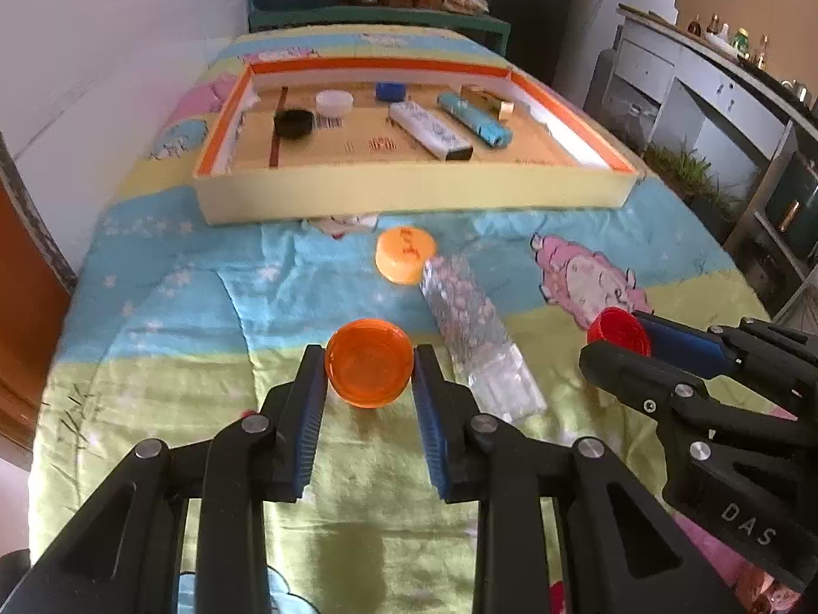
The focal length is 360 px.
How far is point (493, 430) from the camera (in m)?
0.075
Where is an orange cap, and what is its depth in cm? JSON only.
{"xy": [370, 356], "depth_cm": 12.1}
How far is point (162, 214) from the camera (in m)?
0.195
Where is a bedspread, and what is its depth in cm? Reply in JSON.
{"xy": [188, 317], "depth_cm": 14.7}
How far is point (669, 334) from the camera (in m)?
0.111
